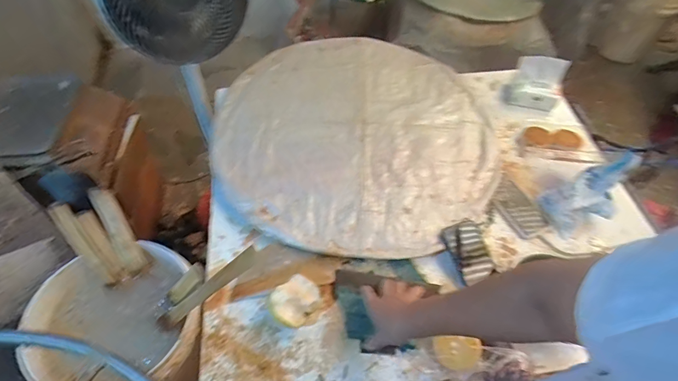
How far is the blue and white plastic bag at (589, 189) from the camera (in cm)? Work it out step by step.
Edges: (541, 211), (642, 156)
Real size ≈ 24.2 cm
Size in pixels = √((642 − 541)² + (211 − 156)²) = 115 px
Focal length ≈ 390 px
Depth = focal length × real size / size in pixels = 390 × 24.2 / 115 = 82.1 cm
